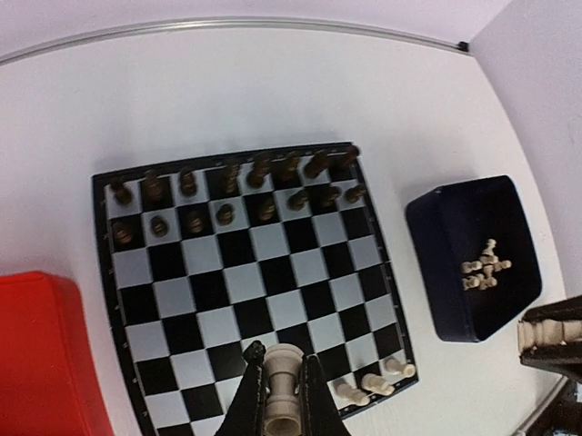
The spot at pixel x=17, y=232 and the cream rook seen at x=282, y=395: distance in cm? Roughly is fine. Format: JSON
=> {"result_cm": 31}
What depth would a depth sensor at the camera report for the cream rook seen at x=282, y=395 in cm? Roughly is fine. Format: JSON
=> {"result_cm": 8}
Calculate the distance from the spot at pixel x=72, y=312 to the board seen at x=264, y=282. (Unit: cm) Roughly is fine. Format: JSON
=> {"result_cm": 17}
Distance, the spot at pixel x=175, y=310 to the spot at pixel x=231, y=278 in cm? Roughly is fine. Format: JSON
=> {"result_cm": 6}
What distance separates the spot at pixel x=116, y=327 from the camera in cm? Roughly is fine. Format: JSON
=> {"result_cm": 23}
